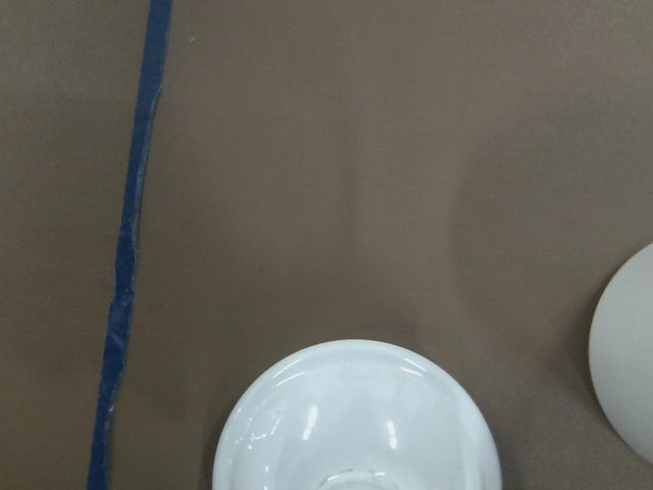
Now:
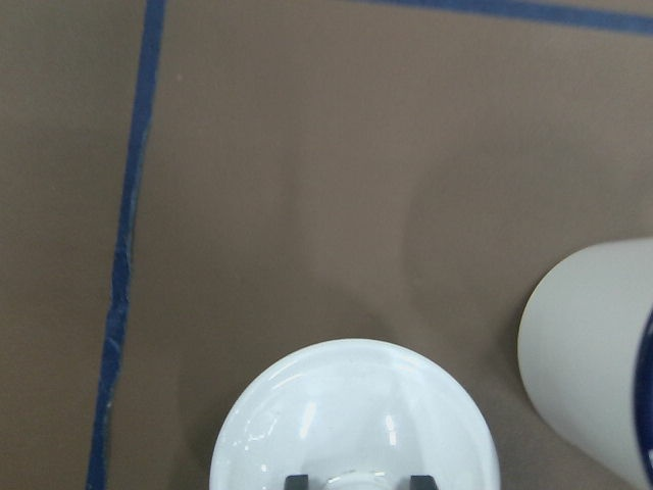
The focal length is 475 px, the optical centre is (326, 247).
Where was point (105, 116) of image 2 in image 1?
[110, 83]
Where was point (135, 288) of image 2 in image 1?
[141, 277]
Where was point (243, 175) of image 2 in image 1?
[264, 147]
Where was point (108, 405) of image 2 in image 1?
[110, 409]
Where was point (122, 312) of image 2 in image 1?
[127, 305]
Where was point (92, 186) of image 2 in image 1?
[94, 161]
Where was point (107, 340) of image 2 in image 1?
[110, 336]
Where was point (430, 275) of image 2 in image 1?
[482, 263]
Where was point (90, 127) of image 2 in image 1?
[93, 95]
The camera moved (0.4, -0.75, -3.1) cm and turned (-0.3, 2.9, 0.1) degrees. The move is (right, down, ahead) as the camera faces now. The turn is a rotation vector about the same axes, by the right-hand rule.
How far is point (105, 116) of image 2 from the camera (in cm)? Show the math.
Same point in image 1: (110, 83)
Lens distortion: small
With the camera's turn undone = (110, 83) rotated by (0.3, -2.9, -0.1) degrees = (80, 76)
Parallax in y = 76 − 116 = -40 px
Pixels from centre = 76 − 247 = -171 px
Depth = (focal length × move down − pixels from centre × move ahead) ÷ parallax = (475 × (-0.75) − (-171) × (-3.1)) ÷ (-40) = (-356.25 − 530.1) ÷ (-40) = -886.35 ÷ (-40) = 22.2 cm
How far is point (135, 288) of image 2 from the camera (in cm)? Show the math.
Same point in image 1: (141, 277)
Lens distortion: small
With the camera's turn undone = (141, 277) rotated by (0.3, -2.9, -0.1) degrees = (113, 275)
Parallax in x = 113 − 135 = -22 px
Pixels from centre = 113 − 326 = -213 px
Depth = (focal length × move right − pixels from centre × move ahead) ÷ parallax = (475 × 0.4 − (-213) × (-3.1)) ÷ (-22) = (190 − 660.3) ÷ (-22) = -470.3 ÷ (-22) = 21.4 cm
